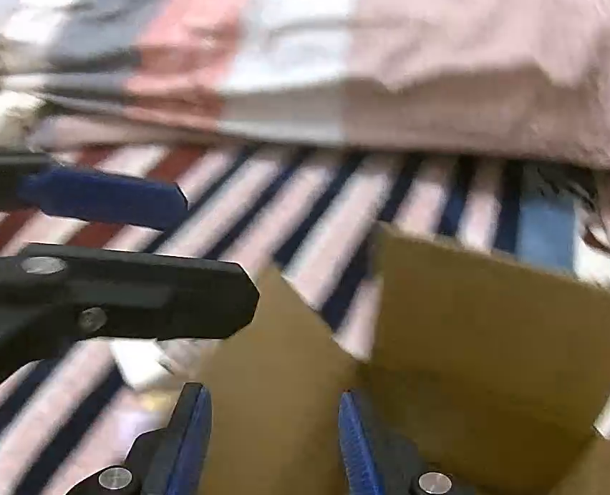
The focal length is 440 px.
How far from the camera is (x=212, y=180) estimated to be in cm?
54.2

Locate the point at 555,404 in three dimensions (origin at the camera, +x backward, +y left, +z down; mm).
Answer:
(-177, -121, 71)

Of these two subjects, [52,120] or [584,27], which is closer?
[584,27]

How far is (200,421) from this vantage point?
9.9cm

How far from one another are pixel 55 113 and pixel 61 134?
2.07 inches

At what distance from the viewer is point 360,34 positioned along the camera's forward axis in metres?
0.486

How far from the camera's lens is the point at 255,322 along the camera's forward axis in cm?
17.7

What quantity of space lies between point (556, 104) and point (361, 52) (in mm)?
227

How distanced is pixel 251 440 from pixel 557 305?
139 mm

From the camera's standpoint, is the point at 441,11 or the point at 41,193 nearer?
the point at 41,193

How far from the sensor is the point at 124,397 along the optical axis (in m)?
0.321

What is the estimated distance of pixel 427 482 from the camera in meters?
0.075

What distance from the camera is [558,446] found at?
184 millimetres

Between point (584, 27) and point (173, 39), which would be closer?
point (584, 27)

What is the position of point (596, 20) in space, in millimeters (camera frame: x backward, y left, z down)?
(-355, -318, -251)

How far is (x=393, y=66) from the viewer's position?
1.524 ft

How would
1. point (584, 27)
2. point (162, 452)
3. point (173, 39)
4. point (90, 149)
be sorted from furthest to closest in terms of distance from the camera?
point (90, 149) → point (173, 39) → point (584, 27) → point (162, 452)

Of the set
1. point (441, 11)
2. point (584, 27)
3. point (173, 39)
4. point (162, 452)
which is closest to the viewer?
point (162, 452)

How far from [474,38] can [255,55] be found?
0.903 feet

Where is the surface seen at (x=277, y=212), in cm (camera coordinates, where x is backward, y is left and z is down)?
(-48.5, 3.0, -3.8)

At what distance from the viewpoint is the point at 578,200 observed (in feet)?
1.527

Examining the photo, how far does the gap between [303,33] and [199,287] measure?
1.613 ft

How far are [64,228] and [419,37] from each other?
48.1cm
